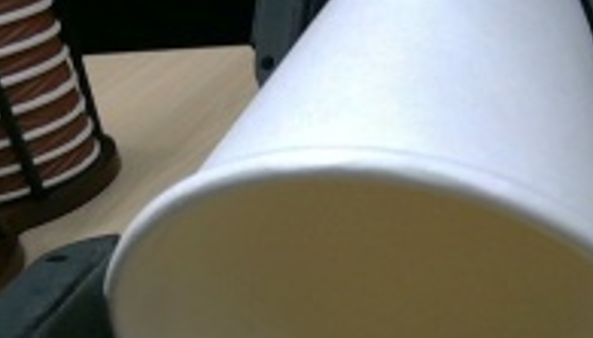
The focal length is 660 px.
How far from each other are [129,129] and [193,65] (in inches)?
4.85

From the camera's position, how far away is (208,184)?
67 mm

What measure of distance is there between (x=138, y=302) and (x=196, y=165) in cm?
29.9

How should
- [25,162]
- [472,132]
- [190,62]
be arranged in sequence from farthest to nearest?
[190,62] → [25,162] → [472,132]

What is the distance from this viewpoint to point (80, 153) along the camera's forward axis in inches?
14.21

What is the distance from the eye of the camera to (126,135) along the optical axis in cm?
43.5

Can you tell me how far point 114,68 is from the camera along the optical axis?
588mm

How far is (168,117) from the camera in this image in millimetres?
453

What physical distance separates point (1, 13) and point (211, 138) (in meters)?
0.135

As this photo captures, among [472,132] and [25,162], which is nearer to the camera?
[472,132]

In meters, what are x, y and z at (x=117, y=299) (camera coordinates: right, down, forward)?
(-0.021, 0.015, 0.077)

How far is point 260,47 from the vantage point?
132 mm

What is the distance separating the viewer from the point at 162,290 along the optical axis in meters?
0.079

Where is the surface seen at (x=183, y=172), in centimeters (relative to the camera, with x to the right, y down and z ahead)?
(-6.2, 0.2, 36.9)

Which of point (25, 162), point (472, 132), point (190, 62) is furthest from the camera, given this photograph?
point (190, 62)

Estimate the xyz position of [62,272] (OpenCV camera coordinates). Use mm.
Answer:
(-29, 13, 81)

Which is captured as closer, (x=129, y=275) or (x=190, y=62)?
(x=129, y=275)

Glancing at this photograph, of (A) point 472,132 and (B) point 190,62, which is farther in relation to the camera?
(B) point 190,62

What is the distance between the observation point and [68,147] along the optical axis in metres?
0.352

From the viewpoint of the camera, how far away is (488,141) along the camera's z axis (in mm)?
61

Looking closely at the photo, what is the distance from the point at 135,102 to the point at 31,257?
20.2 cm

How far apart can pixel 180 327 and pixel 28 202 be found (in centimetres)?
28.5
